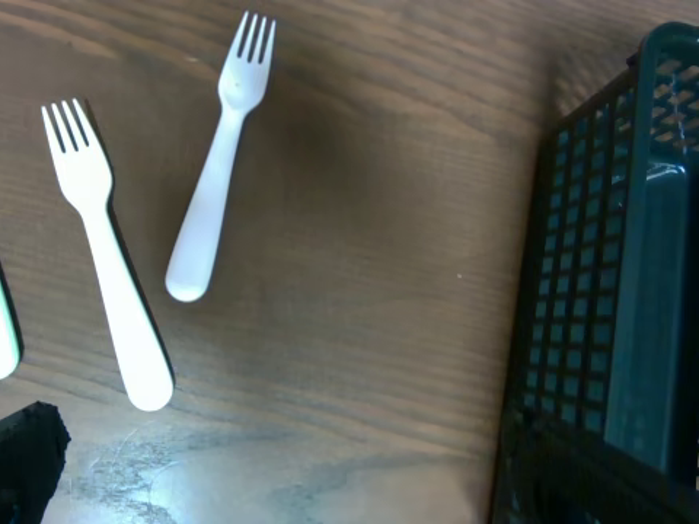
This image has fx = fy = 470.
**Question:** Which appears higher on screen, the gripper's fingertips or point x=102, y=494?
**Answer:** The gripper's fingertips are higher in the shot.

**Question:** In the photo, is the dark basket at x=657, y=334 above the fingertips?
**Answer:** Yes.

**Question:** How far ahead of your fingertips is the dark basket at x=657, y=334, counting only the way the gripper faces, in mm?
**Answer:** About 161 mm along the axis.

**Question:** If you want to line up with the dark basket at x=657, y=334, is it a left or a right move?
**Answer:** The answer is right.

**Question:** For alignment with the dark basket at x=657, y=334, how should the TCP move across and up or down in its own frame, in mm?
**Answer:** Move 224 mm to the right and 88 mm down.

